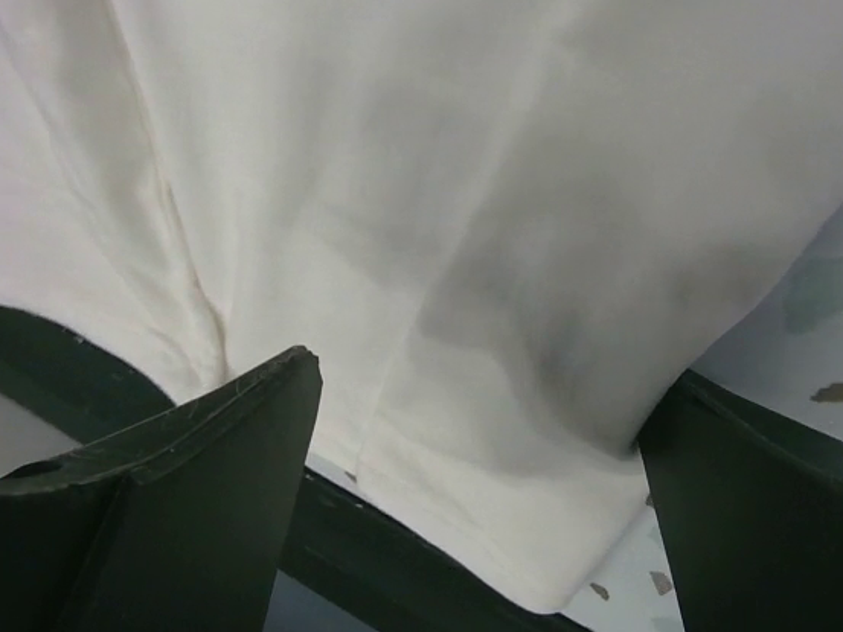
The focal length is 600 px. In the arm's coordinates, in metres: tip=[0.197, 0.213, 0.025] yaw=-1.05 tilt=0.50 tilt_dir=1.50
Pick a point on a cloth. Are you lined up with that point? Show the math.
Cloth: pixel (491, 159)
Spot straight below the gripper: (491, 327)
Gap right in the image ≈ -0.002 m
Gap up in the image ≈ 0.047 m
Image right, in the arm's axes = (cos(yaw), sin(yaw)) = (cos(-1.05), sin(-1.05)) = (0.498, -0.867)
Image up, in the arm's axes = (-sin(yaw), cos(yaw)) = (0.867, 0.498)
Move = gap right × image right + gap up × image up = -0.002 × (0.498, -0.867) + 0.047 × (0.867, 0.498) = (0.040, 0.025) m
Goal = tip + move = (0.197, 0.213) + (0.040, 0.025) = (0.237, 0.238) m
Distance to move = √(0.040² + 0.025²) = 0.047 m
Lined up (within 0.02 m)? 0.047 ≥ 0.02, so no
